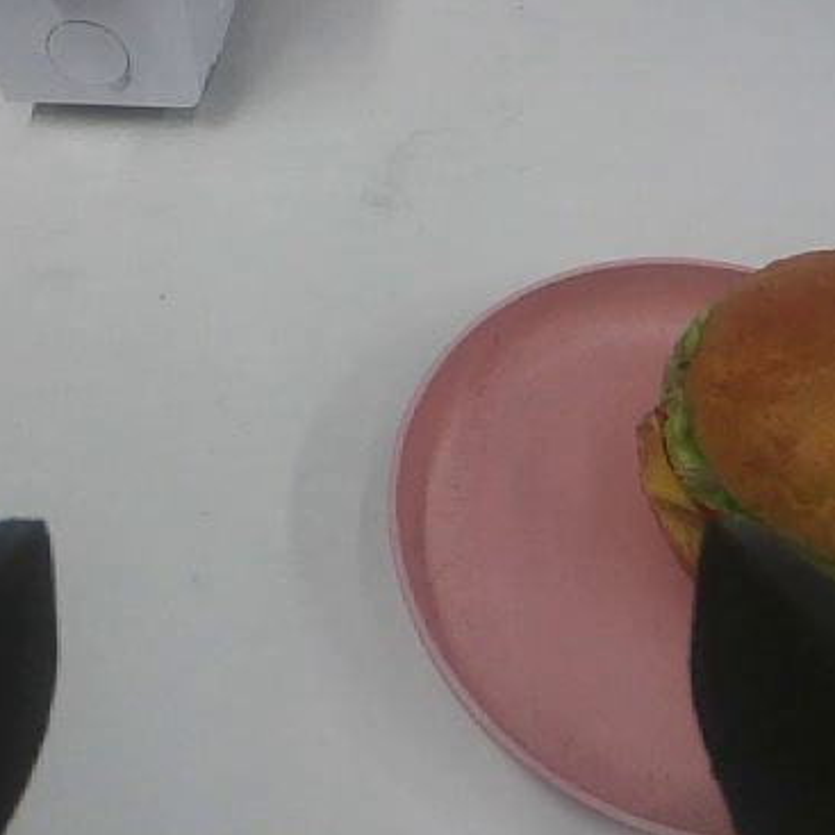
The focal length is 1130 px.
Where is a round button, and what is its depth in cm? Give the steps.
Location: (87, 51)
Opposite edges: (48, 53), (128, 53)
Span in the image = 128 − 48 = 80 px
True span ≈ 3.6 cm
Depth = focal length × true span / span in the image = 1130 × 3.6 / 80 = 50.9 cm
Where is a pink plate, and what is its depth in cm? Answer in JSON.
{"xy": [547, 590], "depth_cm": 37.1}
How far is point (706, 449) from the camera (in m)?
0.318
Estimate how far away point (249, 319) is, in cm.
45.8
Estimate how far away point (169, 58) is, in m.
0.501
